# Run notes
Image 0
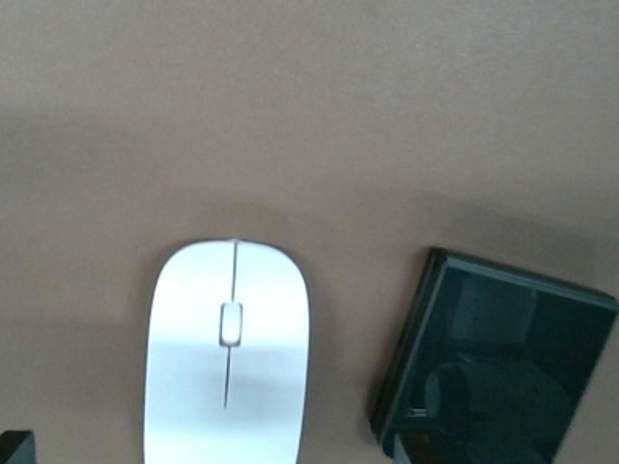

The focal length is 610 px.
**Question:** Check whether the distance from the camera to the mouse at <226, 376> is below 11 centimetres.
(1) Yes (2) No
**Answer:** 2

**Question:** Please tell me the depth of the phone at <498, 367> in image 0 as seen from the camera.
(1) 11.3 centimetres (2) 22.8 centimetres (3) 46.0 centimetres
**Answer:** 2

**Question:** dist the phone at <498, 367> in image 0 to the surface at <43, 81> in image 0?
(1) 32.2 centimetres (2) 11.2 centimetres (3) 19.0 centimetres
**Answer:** 3

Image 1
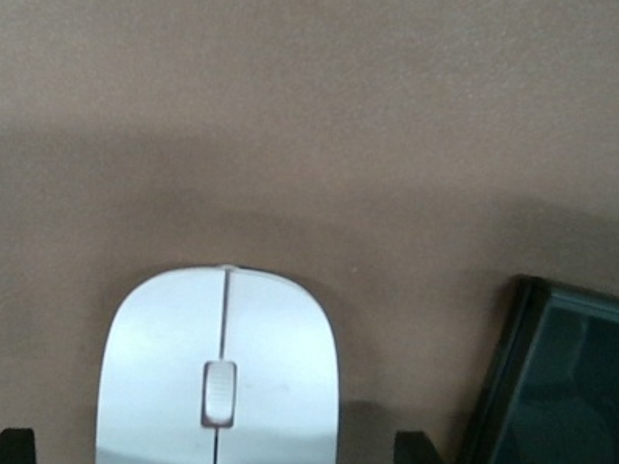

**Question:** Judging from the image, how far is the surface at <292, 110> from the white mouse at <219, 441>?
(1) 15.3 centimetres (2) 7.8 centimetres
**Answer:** 2

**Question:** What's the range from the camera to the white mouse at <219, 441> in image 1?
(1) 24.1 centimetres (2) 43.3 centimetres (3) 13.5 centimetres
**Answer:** 3

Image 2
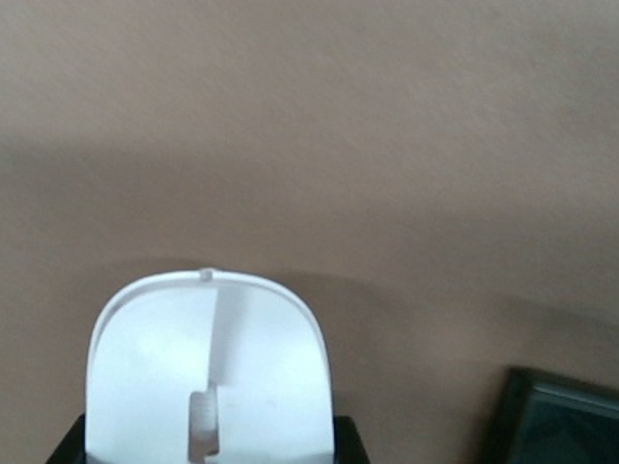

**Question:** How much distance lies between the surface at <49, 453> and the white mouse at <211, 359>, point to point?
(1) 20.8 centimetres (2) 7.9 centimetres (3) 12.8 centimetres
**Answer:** 2

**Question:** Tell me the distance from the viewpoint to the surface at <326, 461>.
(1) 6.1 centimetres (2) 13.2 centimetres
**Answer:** 2

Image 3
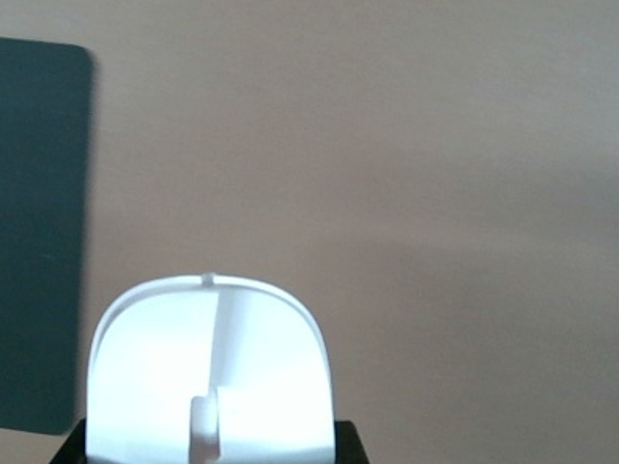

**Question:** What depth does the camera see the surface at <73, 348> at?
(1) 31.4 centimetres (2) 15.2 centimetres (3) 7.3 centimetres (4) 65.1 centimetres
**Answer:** 1

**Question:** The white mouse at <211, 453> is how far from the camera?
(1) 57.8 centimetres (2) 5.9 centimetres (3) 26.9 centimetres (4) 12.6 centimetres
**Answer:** 4

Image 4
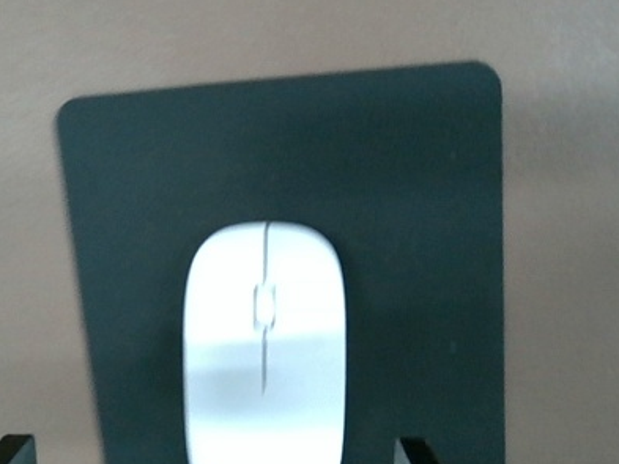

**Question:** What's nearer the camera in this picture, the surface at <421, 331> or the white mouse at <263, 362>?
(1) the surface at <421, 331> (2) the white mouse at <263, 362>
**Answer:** 2

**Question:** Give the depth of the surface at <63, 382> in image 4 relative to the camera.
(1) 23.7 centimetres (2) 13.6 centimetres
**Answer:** 1

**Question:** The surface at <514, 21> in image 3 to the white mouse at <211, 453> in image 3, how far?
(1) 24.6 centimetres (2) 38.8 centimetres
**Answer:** 1

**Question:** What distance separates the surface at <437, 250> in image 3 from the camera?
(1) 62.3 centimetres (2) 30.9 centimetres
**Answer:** 2

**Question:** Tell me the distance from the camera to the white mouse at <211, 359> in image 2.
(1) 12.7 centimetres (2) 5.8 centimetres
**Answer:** 1

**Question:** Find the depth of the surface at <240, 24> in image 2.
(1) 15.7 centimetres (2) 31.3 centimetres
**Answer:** 1

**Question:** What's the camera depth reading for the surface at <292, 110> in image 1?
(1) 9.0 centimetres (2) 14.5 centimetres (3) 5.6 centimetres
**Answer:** 2

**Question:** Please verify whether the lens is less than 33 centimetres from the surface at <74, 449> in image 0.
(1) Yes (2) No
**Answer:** 1

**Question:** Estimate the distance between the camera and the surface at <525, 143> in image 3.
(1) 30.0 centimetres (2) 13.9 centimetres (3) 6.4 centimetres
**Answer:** 1

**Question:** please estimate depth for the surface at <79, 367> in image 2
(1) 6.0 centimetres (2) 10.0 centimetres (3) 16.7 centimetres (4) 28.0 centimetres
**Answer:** 3

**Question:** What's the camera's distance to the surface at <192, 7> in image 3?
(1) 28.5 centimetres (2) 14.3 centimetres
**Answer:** 1

